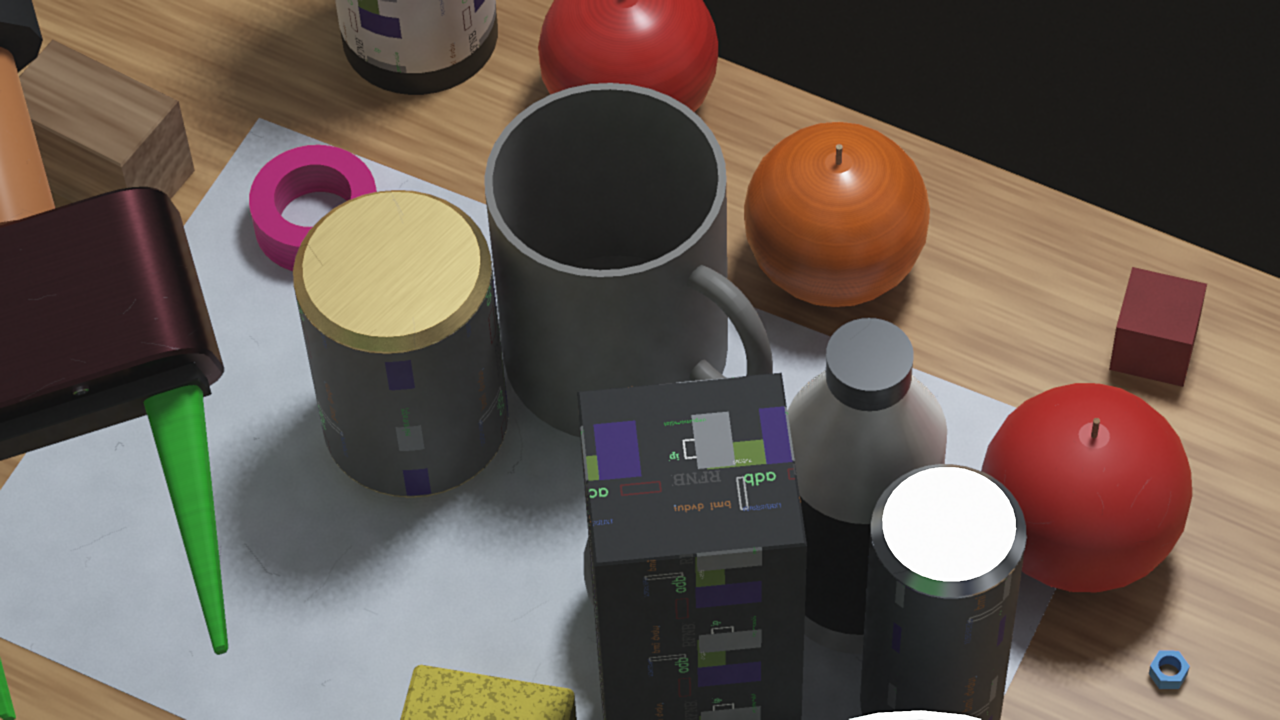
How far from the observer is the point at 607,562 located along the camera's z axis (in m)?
1.01

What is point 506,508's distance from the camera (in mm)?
1272

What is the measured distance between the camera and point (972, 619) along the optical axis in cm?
111.0

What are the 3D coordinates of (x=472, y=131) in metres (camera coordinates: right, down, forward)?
(-0.071, -0.097, 1.377)

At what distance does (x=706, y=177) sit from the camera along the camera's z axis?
1.25 meters

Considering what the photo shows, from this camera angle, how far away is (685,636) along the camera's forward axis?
105.7 cm

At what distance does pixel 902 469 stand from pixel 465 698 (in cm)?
18.5

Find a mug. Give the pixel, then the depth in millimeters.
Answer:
(612, 213), 1309 millimeters

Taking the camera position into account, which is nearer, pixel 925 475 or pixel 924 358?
pixel 925 475

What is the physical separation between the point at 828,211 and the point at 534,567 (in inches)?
7.09

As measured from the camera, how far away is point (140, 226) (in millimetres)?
992

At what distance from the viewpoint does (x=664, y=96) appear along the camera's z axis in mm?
1240

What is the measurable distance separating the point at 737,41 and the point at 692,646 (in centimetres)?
82.0

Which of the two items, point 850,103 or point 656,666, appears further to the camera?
point 850,103

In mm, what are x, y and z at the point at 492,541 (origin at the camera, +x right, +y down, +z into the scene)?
(-57, 71, 1263)

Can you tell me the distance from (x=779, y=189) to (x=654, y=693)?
26.6 cm

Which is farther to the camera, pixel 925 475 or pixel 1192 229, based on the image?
pixel 1192 229

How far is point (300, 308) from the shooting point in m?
1.20
